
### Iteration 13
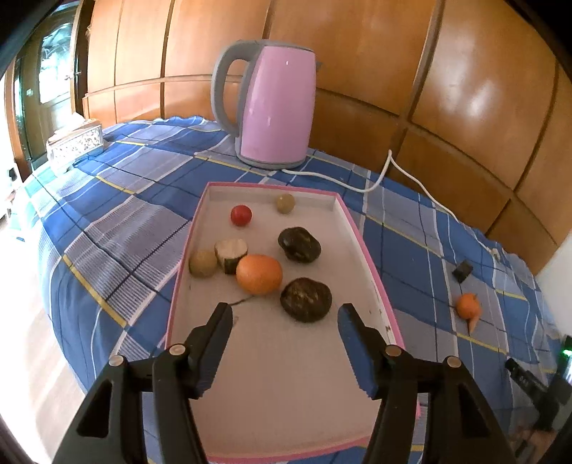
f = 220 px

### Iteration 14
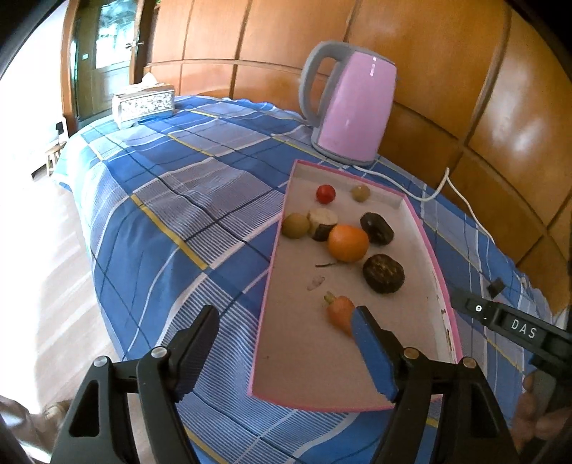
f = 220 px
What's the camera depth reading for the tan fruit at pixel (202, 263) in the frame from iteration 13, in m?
0.197
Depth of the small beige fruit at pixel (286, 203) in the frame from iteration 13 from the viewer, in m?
0.292
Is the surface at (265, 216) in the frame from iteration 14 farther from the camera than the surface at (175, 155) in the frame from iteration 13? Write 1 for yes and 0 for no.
0
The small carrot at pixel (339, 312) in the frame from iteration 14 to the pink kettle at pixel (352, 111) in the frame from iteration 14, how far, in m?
0.358
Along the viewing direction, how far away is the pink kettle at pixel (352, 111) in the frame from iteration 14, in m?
0.333
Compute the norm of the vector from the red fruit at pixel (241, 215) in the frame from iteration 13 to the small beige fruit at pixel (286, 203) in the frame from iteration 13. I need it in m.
0.067
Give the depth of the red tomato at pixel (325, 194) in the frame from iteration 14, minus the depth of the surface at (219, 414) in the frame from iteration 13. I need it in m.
0.152
